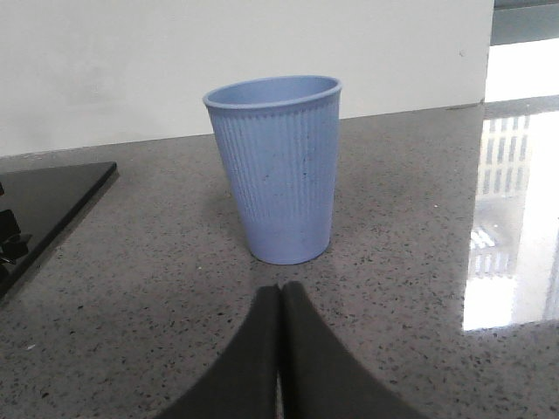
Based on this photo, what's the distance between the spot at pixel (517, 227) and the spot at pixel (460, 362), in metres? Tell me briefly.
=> Between the spot at pixel (517, 227) and the spot at pixel (460, 362), the distance is 0.139 m.
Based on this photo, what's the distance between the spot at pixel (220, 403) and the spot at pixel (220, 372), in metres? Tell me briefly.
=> Between the spot at pixel (220, 403) and the spot at pixel (220, 372), the distance is 0.010 m.
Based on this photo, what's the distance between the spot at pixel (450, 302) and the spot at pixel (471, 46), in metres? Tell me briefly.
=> Between the spot at pixel (450, 302) and the spot at pixel (471, 46), the distance is 0.431 m.
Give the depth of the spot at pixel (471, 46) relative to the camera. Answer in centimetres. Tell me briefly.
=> The spot at pixel (471, 46) lies at roughly 54.8 cm from the camera.
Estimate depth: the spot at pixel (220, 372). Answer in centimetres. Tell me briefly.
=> The depth of the spot at pixel (220, 372) is 7.3 cm.
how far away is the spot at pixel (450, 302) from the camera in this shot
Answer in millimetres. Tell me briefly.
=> Along the camera's viewing axis, the spot at pixel (450, 302) is 231 mm out.
